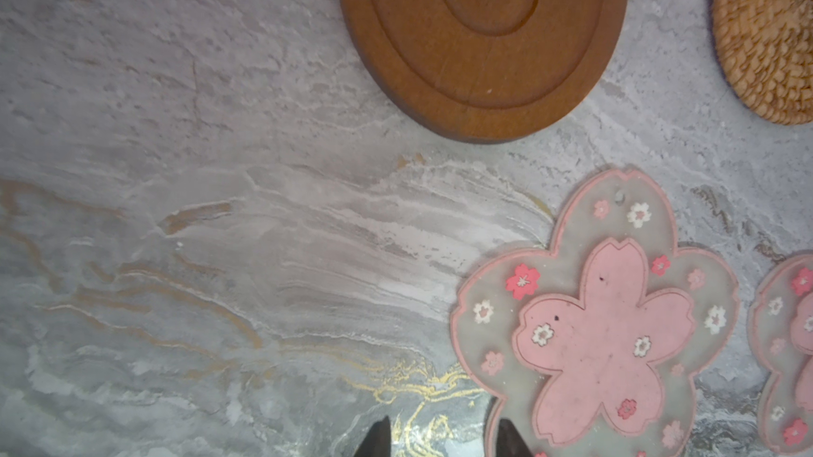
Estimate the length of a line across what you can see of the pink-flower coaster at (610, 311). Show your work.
True span ≈ 14.5 cm
Edges: (485, 436), (713, 254)
Span in pixels = √((713 - 485)² + (436 - 254)²) = 292 px
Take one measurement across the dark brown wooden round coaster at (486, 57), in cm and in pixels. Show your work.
True span ≈ 9.3 cm
Edges: (364, 62), (607, 62)
Span in pixels = 607 - 364 = 243 px
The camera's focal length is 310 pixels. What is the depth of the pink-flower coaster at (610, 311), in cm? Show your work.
Distance from the camera = focal length × true span / span in pixels = 310 × 14.5 / 292 = 15.4 cm
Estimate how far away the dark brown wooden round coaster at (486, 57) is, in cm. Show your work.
Distance from the camera = focal length × true span / span in pixels = 310 × 9.3 / 243 = 11.9 cm
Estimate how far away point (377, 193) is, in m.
0.124
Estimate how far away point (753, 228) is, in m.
0.166
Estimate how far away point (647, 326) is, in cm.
15.9
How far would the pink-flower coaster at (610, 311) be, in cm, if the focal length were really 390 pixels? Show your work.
Distance from the camera = focal length × true span / span in pixels = 390 × 14.5 / 292 = 19.4 cm
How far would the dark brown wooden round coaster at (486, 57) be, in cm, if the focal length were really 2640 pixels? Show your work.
Distance from the camera = focal length × true span / span in pixels = 2640 × 9.3 / 243 = 101.0 cm
